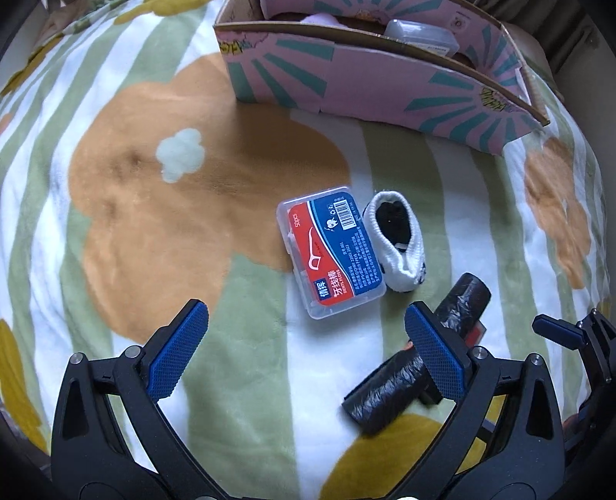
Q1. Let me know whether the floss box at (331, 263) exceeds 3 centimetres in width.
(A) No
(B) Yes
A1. B

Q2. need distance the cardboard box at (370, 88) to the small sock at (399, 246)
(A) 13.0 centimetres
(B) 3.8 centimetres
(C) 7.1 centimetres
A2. A

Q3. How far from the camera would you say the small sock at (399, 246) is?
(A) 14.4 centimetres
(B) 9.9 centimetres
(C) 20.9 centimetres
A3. A

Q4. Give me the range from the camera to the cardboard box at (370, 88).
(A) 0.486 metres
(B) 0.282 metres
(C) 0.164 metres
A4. C

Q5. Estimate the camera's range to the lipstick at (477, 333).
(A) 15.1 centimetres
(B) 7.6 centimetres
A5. A

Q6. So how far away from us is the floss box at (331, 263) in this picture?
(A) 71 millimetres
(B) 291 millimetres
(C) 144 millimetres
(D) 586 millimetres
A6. C

